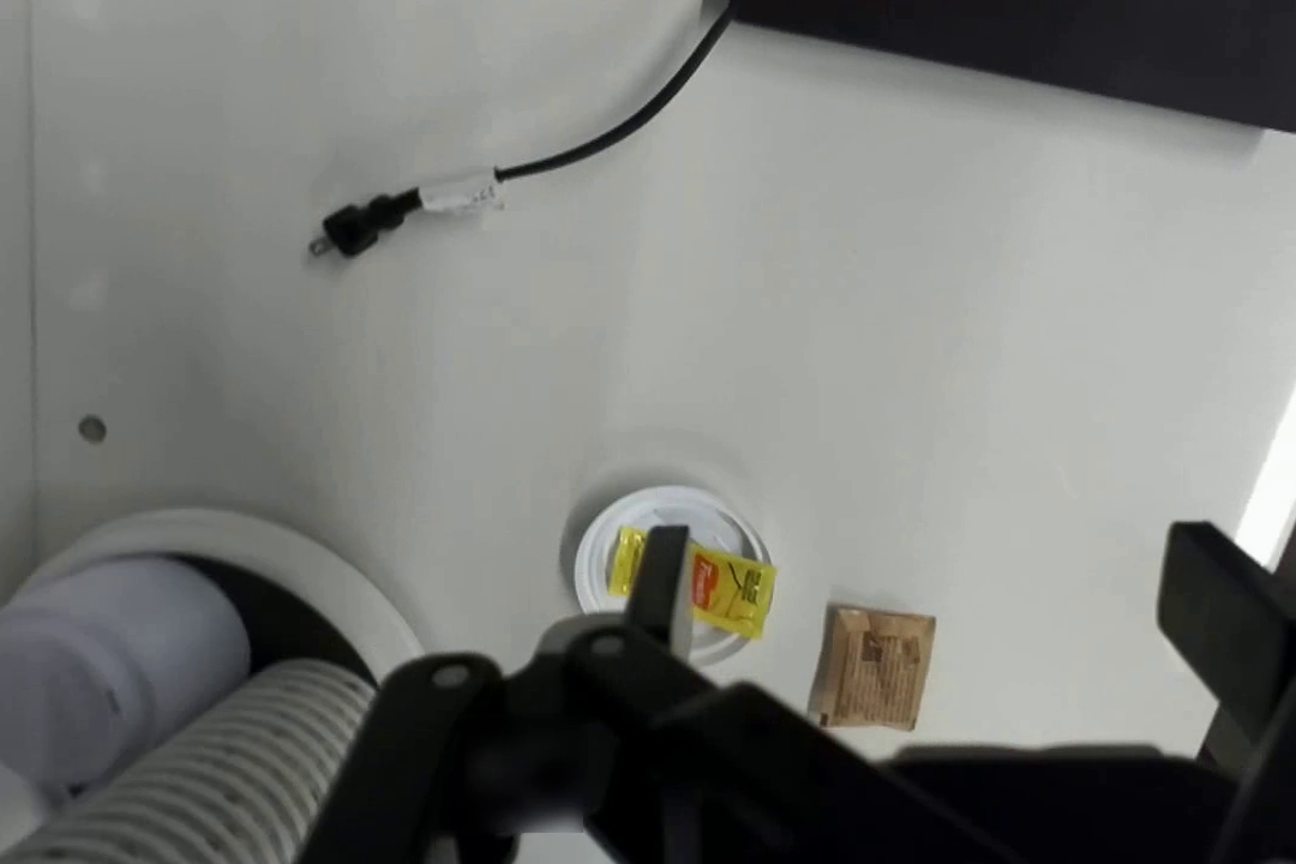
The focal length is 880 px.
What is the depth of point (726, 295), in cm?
37.9
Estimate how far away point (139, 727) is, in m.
0.361
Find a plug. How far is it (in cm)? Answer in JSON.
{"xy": [358, 226], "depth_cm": 37.8}
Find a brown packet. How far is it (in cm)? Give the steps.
Location: (881, 669)
Edges: (819, 662), (926, 679)
Apparent size = √((926 - 819)² + (679 - 662)²) = 108 px
Physical size ≈ 5.1 cm
Distance = focal length × physical size / apparent size = 880 × 5.1 / 108 = 41.6 cm
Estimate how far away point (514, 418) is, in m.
0.400
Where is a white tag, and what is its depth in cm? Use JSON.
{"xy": [457, 191], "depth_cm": 37.6}
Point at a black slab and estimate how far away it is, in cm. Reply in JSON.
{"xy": [1049, 49], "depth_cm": 33.3}
